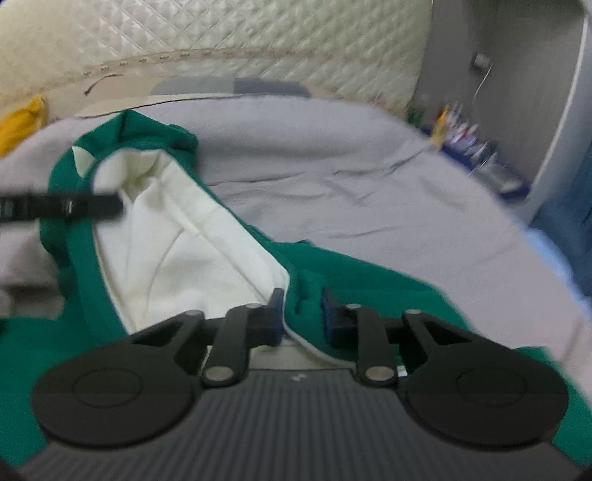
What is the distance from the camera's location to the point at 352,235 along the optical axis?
345 millimetres

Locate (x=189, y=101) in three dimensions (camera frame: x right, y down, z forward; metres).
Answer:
(-0.184, -0.217, 0.392)

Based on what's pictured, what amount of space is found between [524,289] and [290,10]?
0.809 m

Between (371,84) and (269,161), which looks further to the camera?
(371,84)

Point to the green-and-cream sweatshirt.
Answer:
[177, 237]

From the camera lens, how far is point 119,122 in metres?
0.250

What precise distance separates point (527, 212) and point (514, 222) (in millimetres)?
820

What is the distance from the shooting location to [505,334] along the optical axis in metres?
0.239

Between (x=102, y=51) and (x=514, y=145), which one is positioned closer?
(x=102, y=51)

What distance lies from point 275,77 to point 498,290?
73.2 cm

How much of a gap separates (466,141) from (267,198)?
0.986 metres

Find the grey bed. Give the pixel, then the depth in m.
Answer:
(351, 177), 0.441 m

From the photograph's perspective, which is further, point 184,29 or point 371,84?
point 371,84

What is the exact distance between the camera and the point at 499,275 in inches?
12.14

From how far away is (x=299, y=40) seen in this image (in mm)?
624

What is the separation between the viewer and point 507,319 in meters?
0.255

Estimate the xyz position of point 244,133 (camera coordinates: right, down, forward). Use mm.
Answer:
(-85, -151, 398)

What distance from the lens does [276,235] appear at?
32.2cm

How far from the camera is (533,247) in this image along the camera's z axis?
1.106 feet
